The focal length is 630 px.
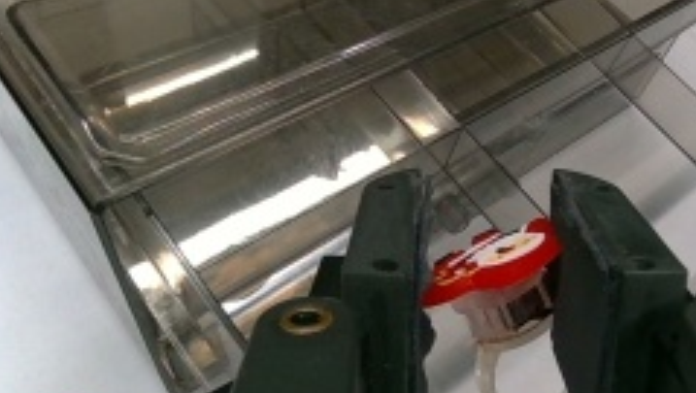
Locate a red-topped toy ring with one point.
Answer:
[493,269]

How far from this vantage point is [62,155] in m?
0.12

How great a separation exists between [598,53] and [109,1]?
0.424ft

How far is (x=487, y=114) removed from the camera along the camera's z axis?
0.533ft

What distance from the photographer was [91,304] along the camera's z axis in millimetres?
211

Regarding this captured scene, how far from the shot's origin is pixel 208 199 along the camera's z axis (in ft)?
0.77

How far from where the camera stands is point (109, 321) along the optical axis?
8.21 inches

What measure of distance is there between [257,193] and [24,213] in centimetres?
7.5

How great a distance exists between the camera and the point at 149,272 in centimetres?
12.5

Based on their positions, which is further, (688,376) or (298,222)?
(298,222)

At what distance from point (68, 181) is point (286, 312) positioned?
0.187 ft

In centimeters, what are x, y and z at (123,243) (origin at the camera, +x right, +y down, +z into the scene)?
(-3.9, 0.8, 11.9)

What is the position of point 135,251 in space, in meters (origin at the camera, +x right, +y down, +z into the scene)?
(-0.038, 0.010, 0.121)

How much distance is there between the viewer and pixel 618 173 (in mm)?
265

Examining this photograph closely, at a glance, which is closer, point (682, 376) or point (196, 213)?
point (682, 376)

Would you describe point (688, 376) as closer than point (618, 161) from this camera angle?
Yes

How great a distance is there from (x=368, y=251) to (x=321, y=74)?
0.06 m

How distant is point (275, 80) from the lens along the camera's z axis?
135mm
